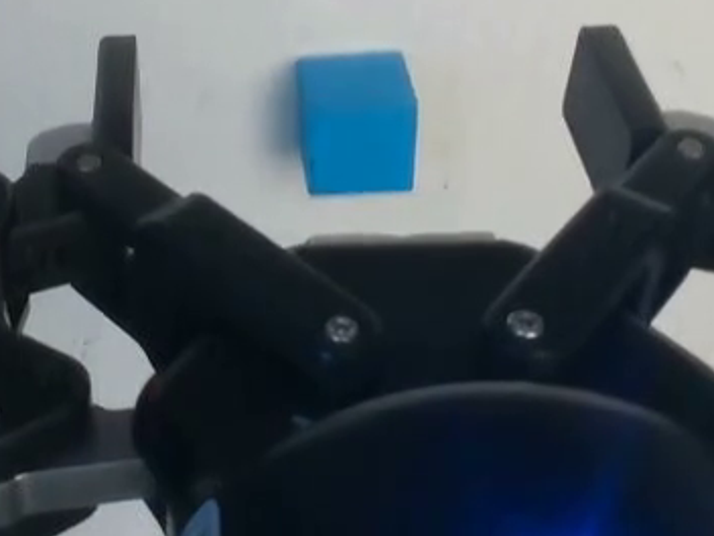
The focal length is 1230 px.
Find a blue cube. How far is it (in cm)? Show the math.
Position in the image: (358, 124)
Edge pixels: (355, 53), (361, 191)
Size in the image = sqrt((361 - 355)^2 + (191 - 53)^2) = 138 px
Physical size: about 6.6 cm
Distance = focal length * physical size / size in the image = 1230 * 6.6 / 138 = 58.8 cm
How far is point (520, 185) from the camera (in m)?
0.638
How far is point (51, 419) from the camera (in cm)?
15.1
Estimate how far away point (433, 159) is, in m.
0.627
